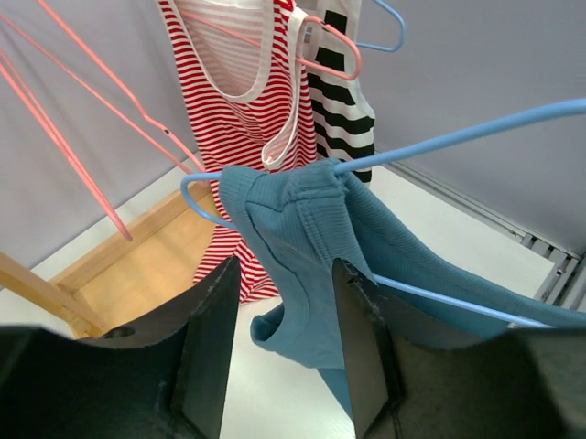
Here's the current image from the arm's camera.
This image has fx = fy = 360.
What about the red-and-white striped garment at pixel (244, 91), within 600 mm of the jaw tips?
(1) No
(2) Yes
(2)
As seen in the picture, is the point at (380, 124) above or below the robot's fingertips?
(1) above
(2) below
(1)
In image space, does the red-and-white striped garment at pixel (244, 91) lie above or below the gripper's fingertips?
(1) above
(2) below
(1)
